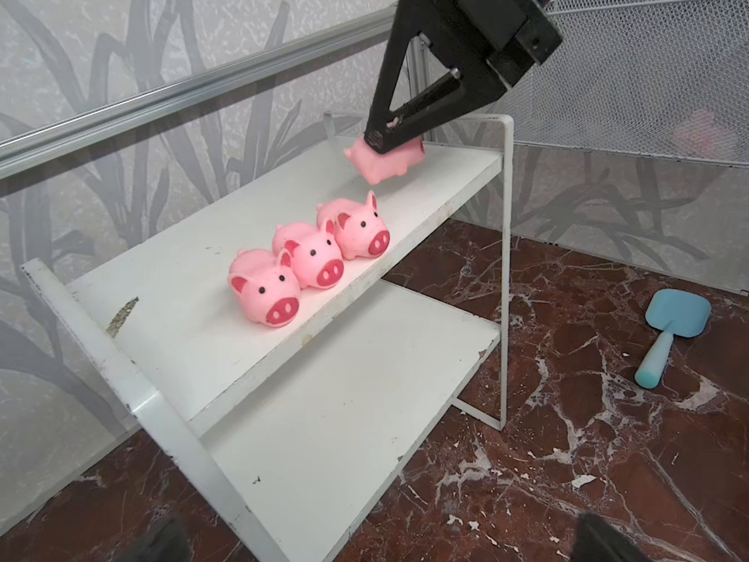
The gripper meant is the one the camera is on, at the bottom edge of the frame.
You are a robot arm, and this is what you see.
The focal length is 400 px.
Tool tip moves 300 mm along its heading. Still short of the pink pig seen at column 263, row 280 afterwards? no
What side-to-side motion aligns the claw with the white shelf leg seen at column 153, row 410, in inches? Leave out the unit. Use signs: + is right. -3.3
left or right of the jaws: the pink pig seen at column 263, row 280 left
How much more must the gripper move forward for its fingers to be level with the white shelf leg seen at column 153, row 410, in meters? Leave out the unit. 0.059
